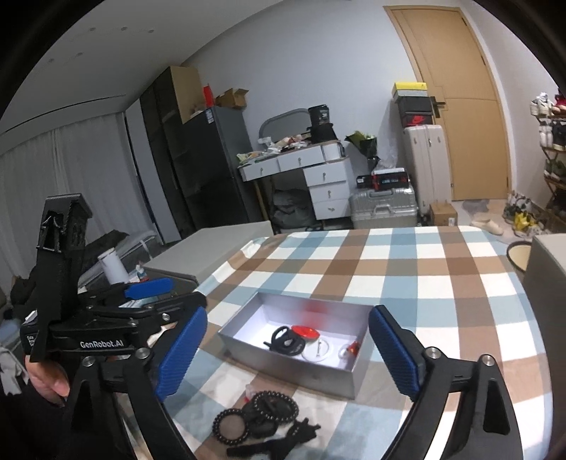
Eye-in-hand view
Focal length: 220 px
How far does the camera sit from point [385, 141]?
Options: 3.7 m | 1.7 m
1.7 m
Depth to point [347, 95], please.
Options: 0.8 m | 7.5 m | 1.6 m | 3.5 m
1.6 m
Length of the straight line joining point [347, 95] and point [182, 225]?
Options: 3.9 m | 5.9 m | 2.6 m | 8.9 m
2.6 m
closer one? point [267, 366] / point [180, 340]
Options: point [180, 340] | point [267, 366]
point [180, 340]
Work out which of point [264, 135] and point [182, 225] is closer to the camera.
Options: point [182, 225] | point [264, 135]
point [264, 135]
